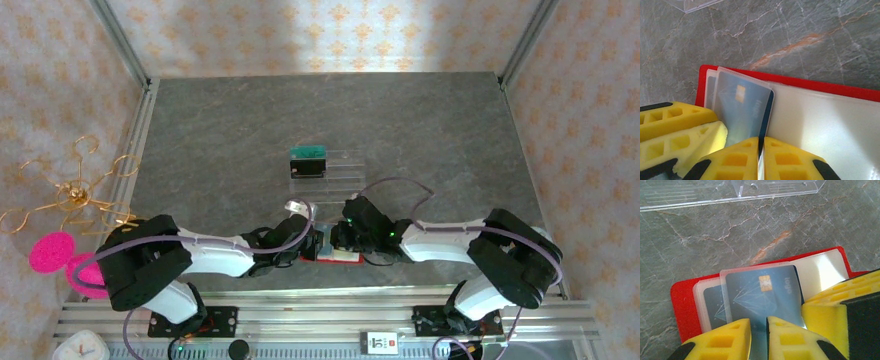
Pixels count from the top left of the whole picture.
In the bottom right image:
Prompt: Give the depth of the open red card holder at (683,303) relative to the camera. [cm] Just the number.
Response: 8.9

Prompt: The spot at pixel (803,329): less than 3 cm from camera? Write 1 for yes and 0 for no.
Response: 0

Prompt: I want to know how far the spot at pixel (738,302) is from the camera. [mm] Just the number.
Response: 97

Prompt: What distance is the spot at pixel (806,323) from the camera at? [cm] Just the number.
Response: 10.2

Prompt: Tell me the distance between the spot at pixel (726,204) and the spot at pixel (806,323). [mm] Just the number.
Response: 110

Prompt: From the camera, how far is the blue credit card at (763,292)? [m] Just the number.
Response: 0.103

